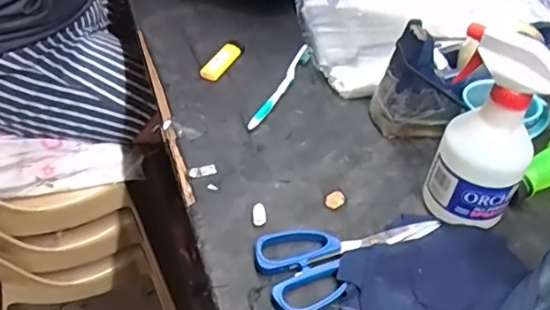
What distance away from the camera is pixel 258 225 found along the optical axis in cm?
51.4

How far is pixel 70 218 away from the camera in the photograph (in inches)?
32.17

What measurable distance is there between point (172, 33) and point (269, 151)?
0.840ft

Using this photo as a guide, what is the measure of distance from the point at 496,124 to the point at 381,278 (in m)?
0.163

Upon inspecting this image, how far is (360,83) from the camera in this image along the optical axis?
657 mm

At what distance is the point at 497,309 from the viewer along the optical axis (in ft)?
1.444

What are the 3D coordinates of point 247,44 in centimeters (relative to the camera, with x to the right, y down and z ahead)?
(-3.7, -14.5, 72.2)

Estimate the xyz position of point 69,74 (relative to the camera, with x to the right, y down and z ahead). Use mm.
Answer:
(-291, -113, 774)

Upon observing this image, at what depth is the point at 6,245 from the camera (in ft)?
2.639

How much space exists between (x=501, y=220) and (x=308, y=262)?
0.205 metres

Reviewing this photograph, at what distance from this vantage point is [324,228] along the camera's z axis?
0.518 meters

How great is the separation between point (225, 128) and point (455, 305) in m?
0.298

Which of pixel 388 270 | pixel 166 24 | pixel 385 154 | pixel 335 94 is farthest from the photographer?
pixel 166 24

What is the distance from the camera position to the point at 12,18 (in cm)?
73.9

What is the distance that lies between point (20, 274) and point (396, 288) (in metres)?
0.644

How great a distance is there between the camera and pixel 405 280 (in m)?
0.470

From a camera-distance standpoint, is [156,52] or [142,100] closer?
[156,52]

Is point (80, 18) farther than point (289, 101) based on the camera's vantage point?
Yes

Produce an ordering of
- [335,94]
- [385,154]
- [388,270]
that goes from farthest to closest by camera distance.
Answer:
[335,94] > [385,154] > [388,270]

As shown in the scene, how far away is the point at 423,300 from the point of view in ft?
1.511

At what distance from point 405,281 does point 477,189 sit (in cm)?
10.6

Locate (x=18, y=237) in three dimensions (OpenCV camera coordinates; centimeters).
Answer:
(-37.5, 12.1, 79.9)

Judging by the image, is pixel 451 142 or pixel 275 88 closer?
pixel 451 142
